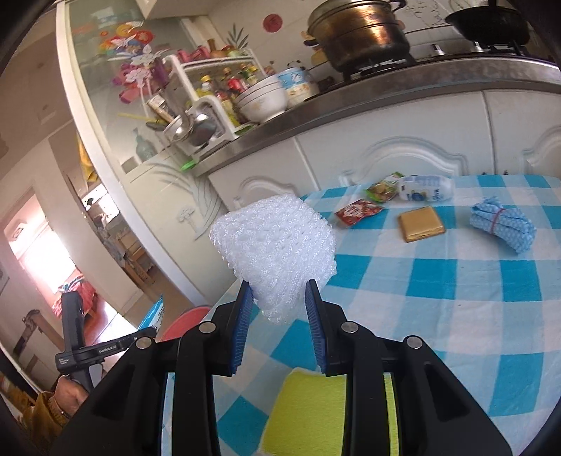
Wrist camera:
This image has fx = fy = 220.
How far is the point at [149, 295] from where the picture was taken, in cm? Format: JSON
Answer:
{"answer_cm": 200.5}
depth of the point at [190, 201]
Give it in cm. Format: JSON
Answer:
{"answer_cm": 76.8}
Any idea how far the point at [451, 346] is from the point at [190, 201], in cm? Format: JSON
Answer:
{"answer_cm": 83.9}
What's the range from the camera to the point at [393, 150], in cm? Format: JSON
Answer:
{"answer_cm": 35.3}
Say the depth of the point at [160, 347]. Give it in cm. Format: JSON
Answer:
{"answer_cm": 6.5}
The point at [388, 212] is how far from the camera, in cm? Format: JSON
Answer:
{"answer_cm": 31.9}
Find the distance between the point at [393, 150] and the point at [149, 295]. Give it in cm. Format: JSON
Answer:
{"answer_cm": 251.3}
